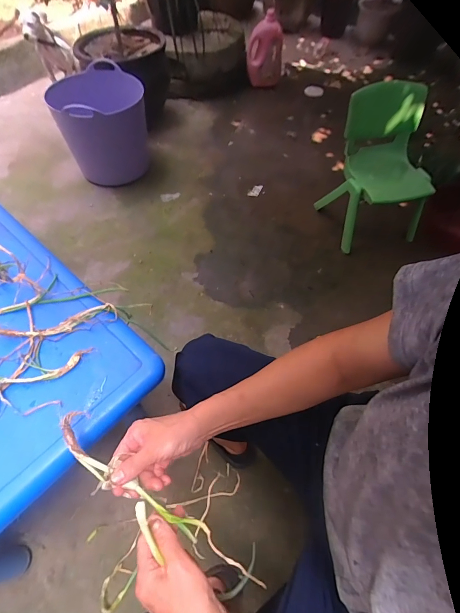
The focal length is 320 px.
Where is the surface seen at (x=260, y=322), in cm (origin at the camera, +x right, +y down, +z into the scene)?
(10.7, 5.8, 114.1)

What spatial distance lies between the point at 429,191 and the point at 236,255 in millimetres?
716

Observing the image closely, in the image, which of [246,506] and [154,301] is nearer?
[246,506]

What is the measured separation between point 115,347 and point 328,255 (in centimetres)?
97.8

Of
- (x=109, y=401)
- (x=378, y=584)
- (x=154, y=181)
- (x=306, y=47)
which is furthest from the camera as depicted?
(x=306, y=47)

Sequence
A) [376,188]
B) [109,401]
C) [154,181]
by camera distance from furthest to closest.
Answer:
[154,181]
[376,188]
[109,401]

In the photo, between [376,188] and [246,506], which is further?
[376,188]

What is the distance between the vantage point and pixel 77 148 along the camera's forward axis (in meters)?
1.38

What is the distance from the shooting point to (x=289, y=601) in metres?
0.42

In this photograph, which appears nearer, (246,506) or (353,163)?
(246,506)

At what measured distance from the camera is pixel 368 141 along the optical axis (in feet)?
4.08

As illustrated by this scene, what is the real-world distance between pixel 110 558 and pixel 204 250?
1.01 m

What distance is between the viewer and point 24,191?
4.914ft

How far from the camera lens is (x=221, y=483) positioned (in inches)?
33.39

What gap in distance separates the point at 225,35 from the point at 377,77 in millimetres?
1145

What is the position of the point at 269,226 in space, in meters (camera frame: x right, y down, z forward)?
(0.178, -0.360, 1.457)

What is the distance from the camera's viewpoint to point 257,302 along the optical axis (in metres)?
1.23

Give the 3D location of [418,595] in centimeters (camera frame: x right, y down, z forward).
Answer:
(14.7, 22.5, 25.2)

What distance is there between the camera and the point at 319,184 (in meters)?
1.56

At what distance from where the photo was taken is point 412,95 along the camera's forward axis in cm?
113.0

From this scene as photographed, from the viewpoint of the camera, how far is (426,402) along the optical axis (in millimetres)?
279

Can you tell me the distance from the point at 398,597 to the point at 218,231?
1254mm

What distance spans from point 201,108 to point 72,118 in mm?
873
